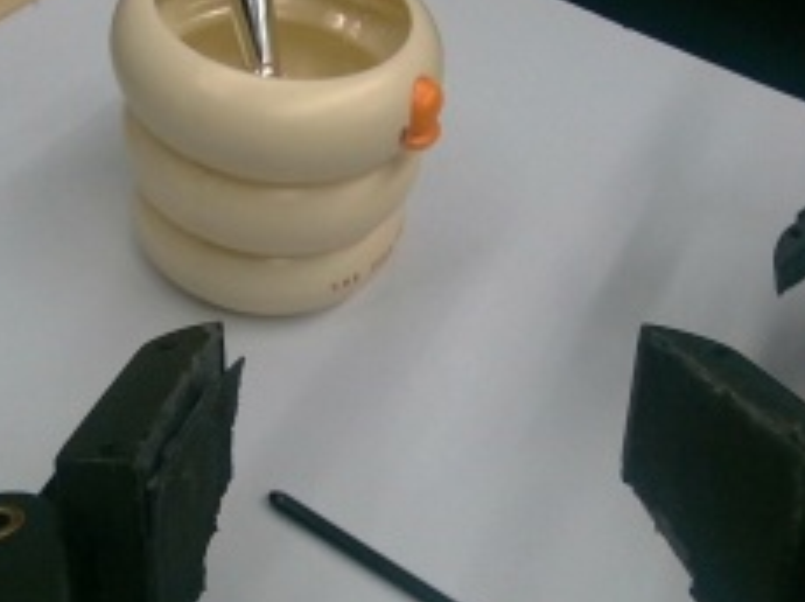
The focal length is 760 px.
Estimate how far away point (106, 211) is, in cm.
29.5
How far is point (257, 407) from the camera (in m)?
0.255
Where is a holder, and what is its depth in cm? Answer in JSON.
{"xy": [278, 120], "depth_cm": 20.5}
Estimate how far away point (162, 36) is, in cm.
20.9
